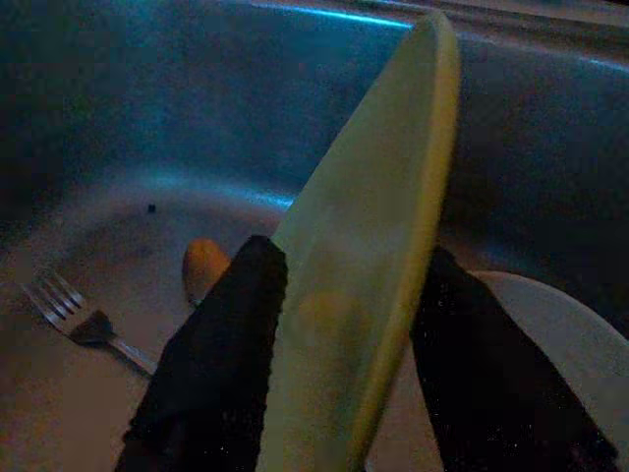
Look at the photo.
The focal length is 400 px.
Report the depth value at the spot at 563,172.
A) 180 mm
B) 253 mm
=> B)
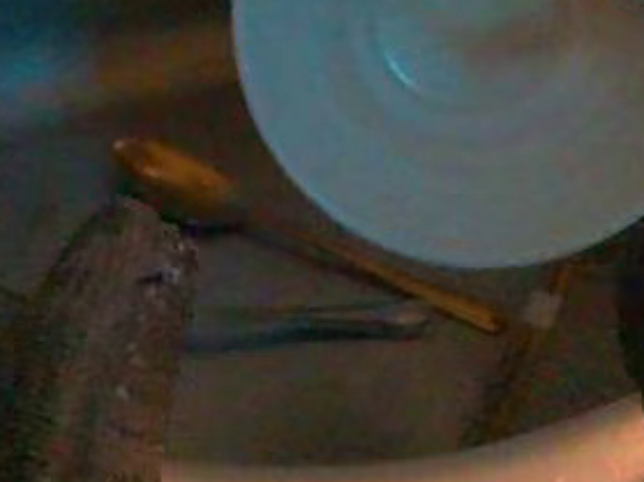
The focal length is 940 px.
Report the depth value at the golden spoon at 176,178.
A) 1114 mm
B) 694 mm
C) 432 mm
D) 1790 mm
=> C)
